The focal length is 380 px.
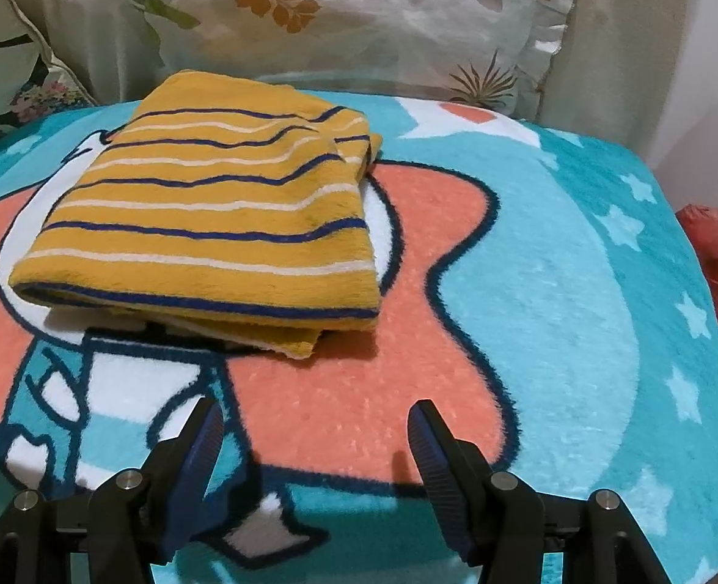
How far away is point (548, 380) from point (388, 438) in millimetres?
102

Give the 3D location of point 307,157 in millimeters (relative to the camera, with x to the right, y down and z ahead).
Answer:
(-26, -72, 191)

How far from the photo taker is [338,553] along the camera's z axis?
0.463ft

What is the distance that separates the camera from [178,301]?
0.160 metres

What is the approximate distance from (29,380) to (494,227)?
338mm

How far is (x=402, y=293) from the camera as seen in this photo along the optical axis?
227 mm

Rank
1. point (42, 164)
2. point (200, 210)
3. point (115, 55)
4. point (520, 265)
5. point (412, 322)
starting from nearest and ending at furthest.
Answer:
point (200, 210), point (412, 322), point (520, 265), point (42, 164), point (115, 55)

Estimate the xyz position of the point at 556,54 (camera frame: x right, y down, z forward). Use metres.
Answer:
(0.226, -0.260, 0.313)

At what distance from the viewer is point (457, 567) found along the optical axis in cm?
13.9

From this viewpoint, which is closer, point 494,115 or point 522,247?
point 522,247

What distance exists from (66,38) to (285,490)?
584 mm

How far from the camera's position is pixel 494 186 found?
0.950 feet

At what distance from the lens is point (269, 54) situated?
0.331 metres

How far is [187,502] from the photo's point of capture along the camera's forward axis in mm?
76

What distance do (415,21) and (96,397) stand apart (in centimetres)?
40.4

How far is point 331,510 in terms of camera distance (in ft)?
0.502

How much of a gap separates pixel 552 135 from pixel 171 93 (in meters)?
0.409

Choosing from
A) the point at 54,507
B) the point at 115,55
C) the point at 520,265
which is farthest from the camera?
the point at 115,55

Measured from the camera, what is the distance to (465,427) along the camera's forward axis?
181 millimetres

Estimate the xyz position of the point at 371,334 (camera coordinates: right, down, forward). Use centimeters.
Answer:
(0.7, 2.3, 20.9)

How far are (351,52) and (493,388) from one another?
1.095 feet

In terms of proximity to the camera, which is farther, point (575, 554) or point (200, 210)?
point (200, 210)

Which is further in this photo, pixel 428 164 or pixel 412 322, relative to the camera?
pixel 428 164
